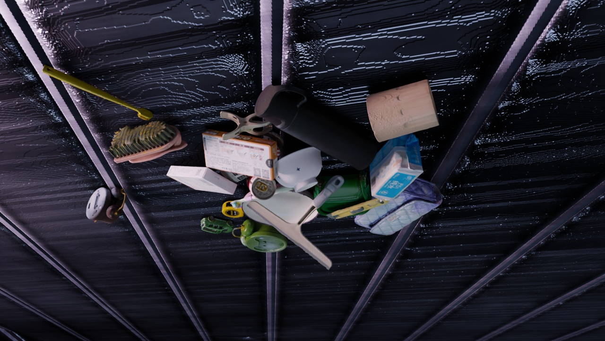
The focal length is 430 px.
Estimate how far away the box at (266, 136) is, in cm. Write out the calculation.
Edge pixels: (270, 131), (232, 180)
Actual span across the line of sight ~ 12.6 cm
Span in the image = sqrt((270 - 232)**2 + (180 - 131)**2) = 62 px
Distance = focal length * actual span / span in the image = 430 * 12.6 / 62 = 87.4 cm
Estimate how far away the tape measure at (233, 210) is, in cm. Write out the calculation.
Edge pixels: (221, 212), (243, 212)
Actual span across the line of sight ~ 5.6 cm
Span in the image = 243 - 221 = 22 px
Distance = focal length * actual span / span in the image = 430 * 5.6 / 22 = 109.5 cm
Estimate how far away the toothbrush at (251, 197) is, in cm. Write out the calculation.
Edge pixels: (232, 207), (292, 188)
Actual span across the line of sight ~ 14.1 cm
Span in the image = sqrt((292 - 232)**2 + (207 - 188)**2) = 63 px
Distance = focal length * actual span / span in the image = 430 * 14.1 / 63 = 96.2 cm
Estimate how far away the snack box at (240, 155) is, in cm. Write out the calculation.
Edge pixels: (203, 148), (276, 160)
Actual span across the line of sight ~ 14.4 cm
Span in the image = sqrt((276 - 203)**2 + (160 - 148)**2) = 74 px
Distance = focal length * actual span / span in the image = 430 * 14.4 / 74 = 83.7 cm
